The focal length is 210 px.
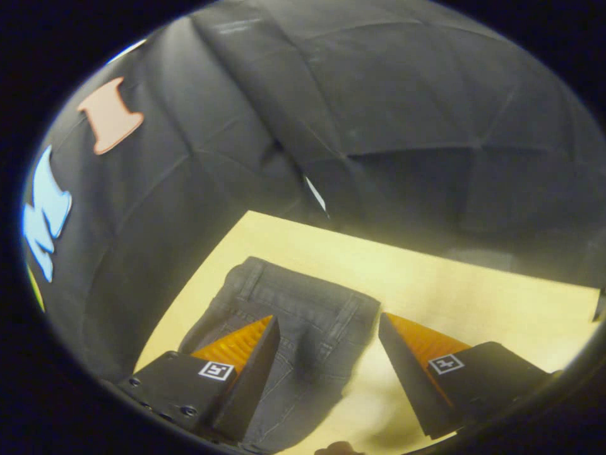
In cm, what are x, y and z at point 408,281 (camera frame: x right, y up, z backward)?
(10.7, -6.0, -18.6)

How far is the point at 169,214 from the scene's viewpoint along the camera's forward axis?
1.562 ft

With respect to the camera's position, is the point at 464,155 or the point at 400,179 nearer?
the point at 464,155

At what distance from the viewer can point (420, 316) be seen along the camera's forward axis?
0.154 metres

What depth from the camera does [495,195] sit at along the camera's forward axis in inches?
12.43

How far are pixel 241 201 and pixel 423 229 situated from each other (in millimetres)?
553

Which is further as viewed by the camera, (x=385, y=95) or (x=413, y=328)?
(x=385, y=95)

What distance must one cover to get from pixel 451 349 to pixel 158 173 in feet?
2.041

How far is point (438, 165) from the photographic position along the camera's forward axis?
1.202 feet

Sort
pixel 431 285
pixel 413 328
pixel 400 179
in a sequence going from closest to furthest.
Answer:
pixel 413 328 → pixel 431 285 → pixel 400 179

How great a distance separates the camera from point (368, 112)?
36.5cm

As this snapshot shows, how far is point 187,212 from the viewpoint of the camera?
514 millimetres

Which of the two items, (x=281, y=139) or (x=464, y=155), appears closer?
(x=464, y=155)

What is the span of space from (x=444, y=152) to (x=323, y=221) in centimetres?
50.7

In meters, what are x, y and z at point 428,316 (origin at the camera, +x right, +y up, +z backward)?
(0.115, -0.091, -0.150)

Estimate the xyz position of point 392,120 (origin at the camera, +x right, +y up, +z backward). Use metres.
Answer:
(0.176, 0.257, -0.349)

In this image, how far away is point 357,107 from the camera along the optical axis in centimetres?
36.7

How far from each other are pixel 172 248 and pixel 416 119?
26.67 inches

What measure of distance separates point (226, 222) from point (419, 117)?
58.9cm

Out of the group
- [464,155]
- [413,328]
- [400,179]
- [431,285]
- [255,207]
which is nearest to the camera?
[413,328]

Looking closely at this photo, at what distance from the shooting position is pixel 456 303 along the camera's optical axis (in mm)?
145

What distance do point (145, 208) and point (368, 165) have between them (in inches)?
22.72

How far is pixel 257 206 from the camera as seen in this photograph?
26.14 inches
